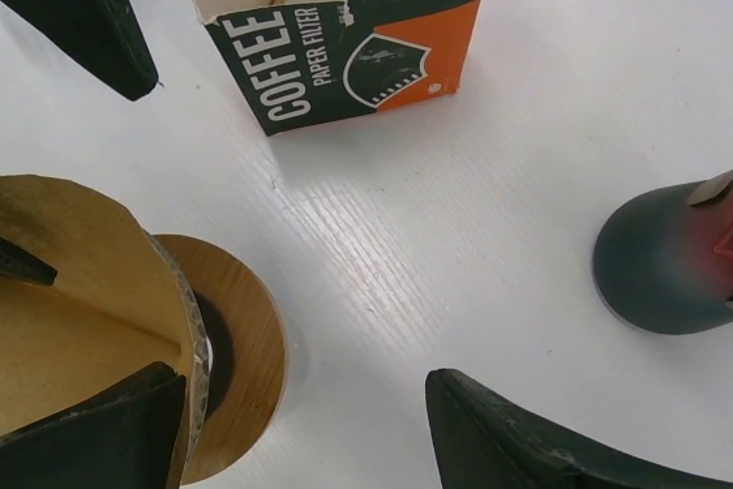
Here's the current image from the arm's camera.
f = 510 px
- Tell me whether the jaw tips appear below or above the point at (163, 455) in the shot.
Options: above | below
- above
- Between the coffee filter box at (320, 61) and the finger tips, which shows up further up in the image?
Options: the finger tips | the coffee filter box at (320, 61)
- the coffee filter box at (320, 61)
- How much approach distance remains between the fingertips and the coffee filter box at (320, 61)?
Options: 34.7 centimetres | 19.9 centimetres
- 19.9 centimetres
